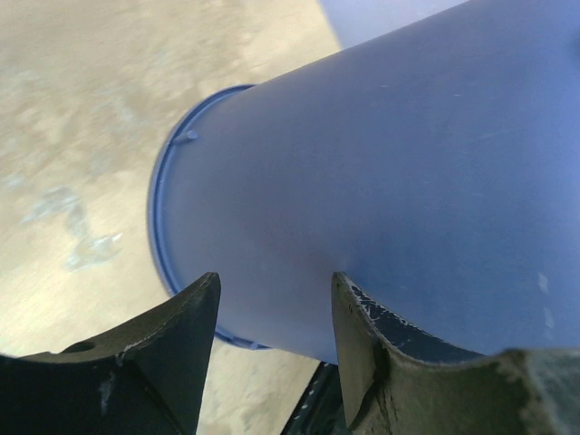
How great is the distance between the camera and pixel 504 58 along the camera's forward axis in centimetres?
11.2

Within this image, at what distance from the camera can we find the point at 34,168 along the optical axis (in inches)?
8.36

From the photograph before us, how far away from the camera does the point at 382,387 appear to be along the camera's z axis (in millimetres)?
66

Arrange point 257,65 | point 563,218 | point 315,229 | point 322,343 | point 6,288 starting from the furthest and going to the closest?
point 257,65 → point 6,288 → point 322,343 → point 315,229 → point 563,218

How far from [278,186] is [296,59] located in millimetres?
254

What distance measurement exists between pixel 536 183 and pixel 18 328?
26.6cm

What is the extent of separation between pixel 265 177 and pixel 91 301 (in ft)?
0.50

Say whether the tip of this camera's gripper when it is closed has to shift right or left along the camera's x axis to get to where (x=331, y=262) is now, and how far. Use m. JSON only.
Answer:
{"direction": "right", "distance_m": 0.024}

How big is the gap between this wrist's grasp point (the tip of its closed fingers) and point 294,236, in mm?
25

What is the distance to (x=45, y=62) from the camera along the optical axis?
0.22m

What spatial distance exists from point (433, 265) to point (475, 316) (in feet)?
0.07

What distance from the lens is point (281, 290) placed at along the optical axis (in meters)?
0.18

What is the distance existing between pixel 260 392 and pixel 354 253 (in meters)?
0.24

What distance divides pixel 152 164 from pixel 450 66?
0.701ft

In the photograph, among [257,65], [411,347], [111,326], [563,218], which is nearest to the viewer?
[411,347]

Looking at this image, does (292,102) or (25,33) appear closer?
(292,102)

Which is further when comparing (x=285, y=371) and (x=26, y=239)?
(x=285, y=371)

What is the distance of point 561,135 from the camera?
10.2cm

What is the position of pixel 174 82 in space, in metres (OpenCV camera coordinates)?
(-0.095, -0.109, 0.276)

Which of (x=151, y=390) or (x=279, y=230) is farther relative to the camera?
(x=279, y=230)

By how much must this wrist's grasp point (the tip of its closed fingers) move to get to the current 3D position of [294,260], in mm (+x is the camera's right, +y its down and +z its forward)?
(8, -6, 18)

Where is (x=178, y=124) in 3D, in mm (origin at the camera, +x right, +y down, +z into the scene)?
(-89, -73, 269)

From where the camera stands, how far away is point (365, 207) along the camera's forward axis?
13.8 centimetres

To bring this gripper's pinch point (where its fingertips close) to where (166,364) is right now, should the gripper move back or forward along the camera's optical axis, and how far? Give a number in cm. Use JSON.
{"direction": "back", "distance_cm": 6.5}

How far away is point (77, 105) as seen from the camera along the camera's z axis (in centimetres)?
22.9

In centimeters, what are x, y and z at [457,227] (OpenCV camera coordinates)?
(5.5, 0.2, 11.8)

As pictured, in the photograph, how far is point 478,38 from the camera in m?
0.12
